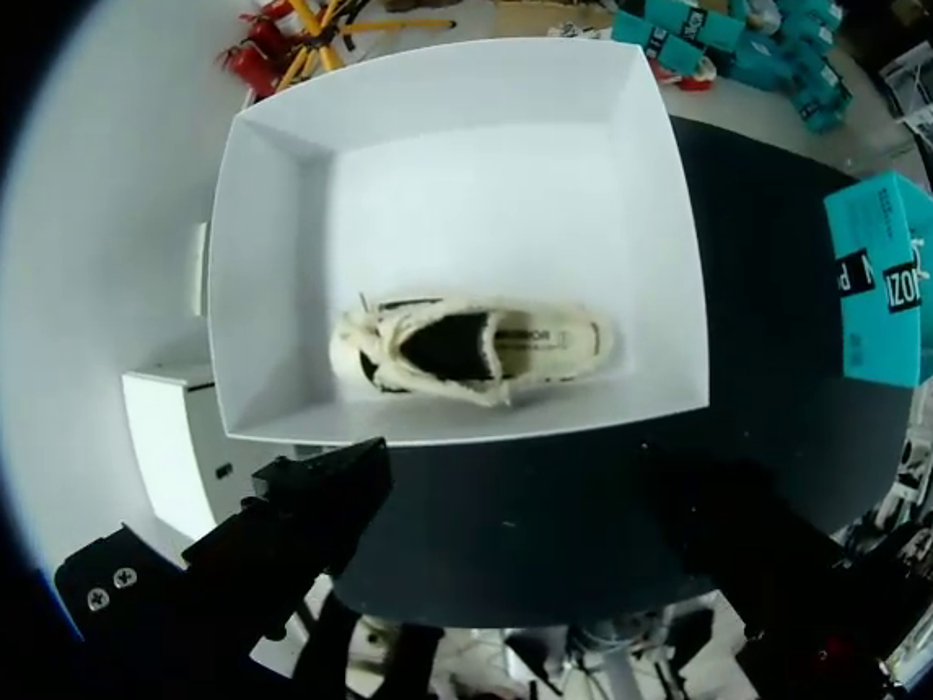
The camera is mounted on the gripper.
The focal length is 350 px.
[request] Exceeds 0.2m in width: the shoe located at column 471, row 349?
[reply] No
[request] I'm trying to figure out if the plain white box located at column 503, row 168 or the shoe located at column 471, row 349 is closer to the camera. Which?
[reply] The shoe
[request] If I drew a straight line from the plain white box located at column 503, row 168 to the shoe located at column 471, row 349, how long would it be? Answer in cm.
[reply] 19.7cm
